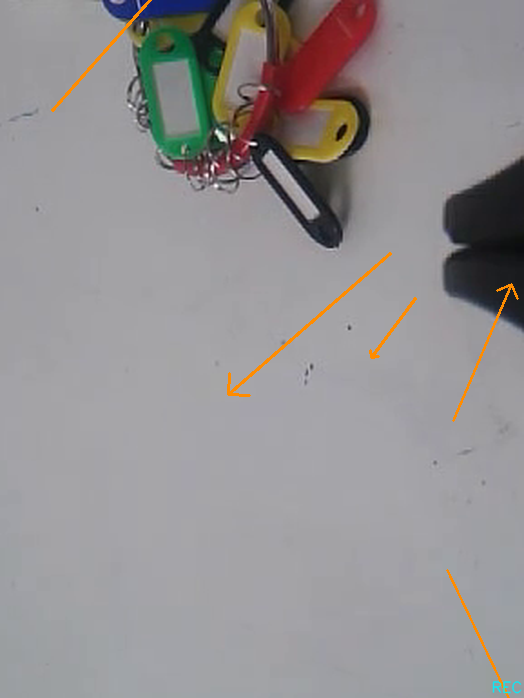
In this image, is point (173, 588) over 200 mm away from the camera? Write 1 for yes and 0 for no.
1
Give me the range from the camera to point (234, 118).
The depth at point (234, 118) is 316 mm.
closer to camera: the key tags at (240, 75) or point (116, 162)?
Of the two, the key tags at (240, 75) and point (116, 162), the one nearest the camera is the key tags at (240, 75).
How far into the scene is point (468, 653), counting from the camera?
The distance between the lens and point (468, 653) is 295 mm.
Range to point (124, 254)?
The range from the camera to point (124, 254) is 406 mm.
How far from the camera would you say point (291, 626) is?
The depth at point (291, 626) is 356 mm.
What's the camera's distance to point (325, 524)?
Point (325, 524) has a depth from the camera of 335 mm.
